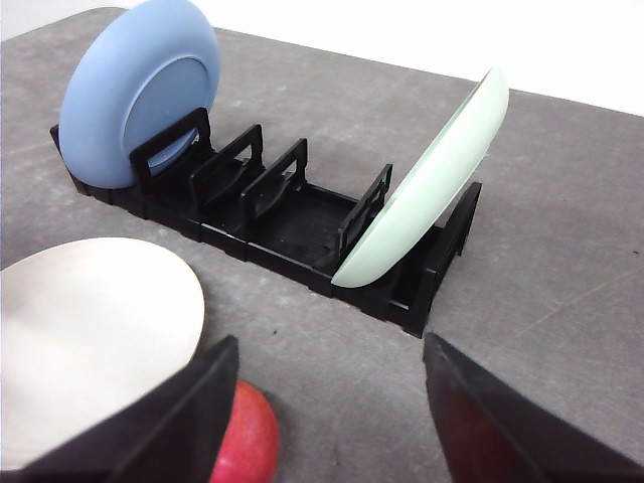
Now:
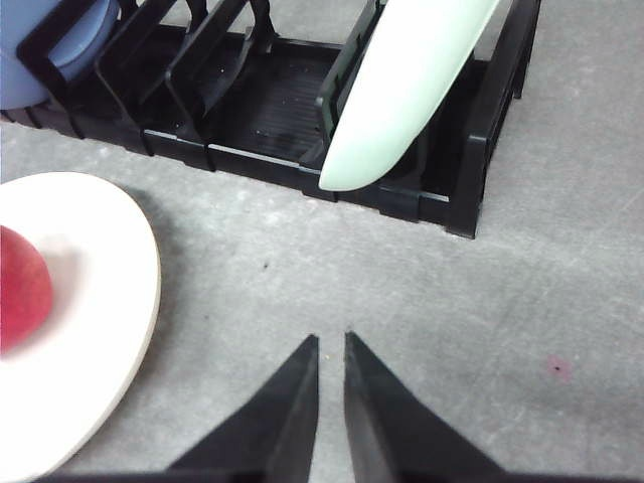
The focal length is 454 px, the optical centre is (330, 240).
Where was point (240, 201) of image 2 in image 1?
[262, 285]
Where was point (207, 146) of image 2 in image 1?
[247, 243]
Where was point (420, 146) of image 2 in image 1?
[396, 269]
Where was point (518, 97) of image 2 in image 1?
[459, 254]
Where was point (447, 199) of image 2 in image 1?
[407, 308]
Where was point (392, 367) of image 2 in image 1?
[356, 414]
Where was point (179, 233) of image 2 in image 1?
[213, 300]
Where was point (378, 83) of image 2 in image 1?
[385, 229]
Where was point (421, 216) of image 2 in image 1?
[387, 317]
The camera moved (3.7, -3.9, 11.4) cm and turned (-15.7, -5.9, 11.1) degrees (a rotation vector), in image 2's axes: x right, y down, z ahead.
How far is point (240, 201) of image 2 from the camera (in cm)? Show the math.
Same point in image 1: (262, 285)
Lens distortion: small
With the camera's turn undone = (262, 285) rotated by (15.7, 5.9, -11.1) degrees = (307, 168)
Shift in x = 307 - 240 = 67 px
Pixels from centre = 307 - 330 = -23 px
Depth = (focal length × move right - pixels from centre × move ahead) / shift = (454 × 3.7 - (-23) × 11.4) / 67 = (1679.8 - (-262.2)) / 67 = 1942 / 67 = 29.0 cm
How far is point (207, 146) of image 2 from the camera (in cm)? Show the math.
Same point in image 1: (247, 243)
Lens distortion: small
With the camera's turn undone = (247, 243) rotated by (15.7, 5.9, -11.1) degrees = (283, 129)
Shift in x = 283 - 207 = 76 px
Pixels from centre = 283 - 330 = -47 px
Depth = (focal length × move right - pixels from centre × move ahead) / shift = (454 × 3.7 - (-47) × 11.4) / 76 = (1679.8 - (-535.8)) / 76 = 2215.6 / 76 = 29.2 cm
